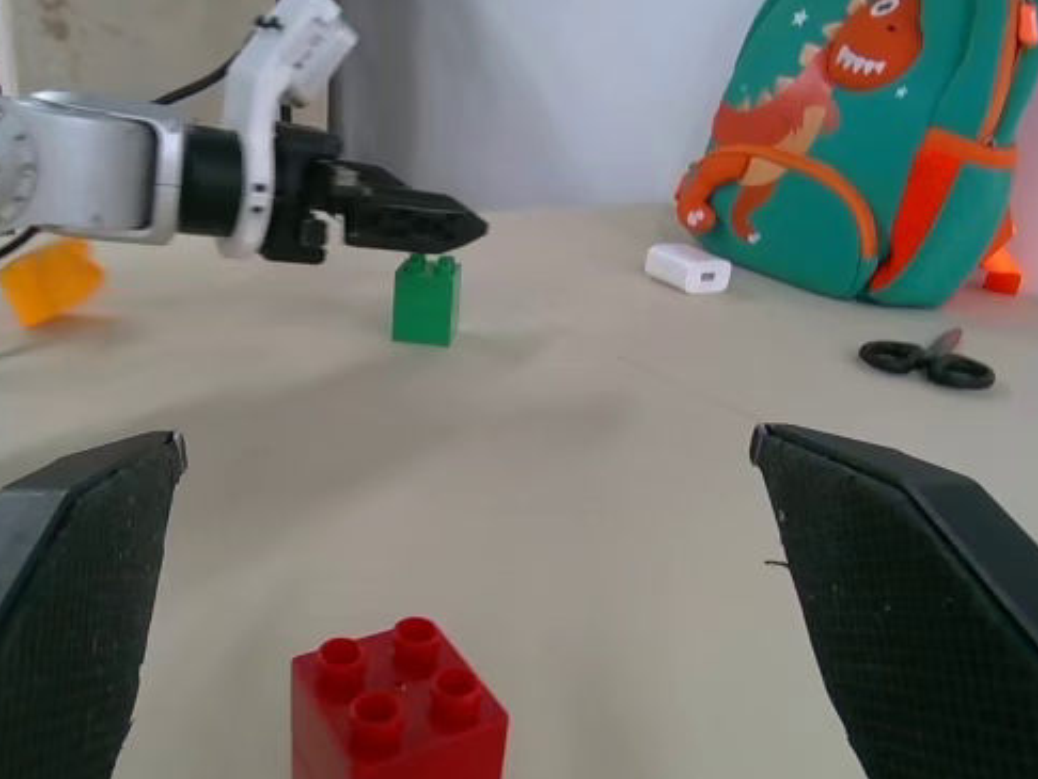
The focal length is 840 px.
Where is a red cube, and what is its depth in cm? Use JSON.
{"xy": [398, 752], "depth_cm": 14.5}
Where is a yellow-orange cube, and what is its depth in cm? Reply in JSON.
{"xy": [48, 280], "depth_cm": 42.2}
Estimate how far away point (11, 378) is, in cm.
36.7
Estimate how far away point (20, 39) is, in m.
0.986
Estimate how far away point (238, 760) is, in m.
0.185
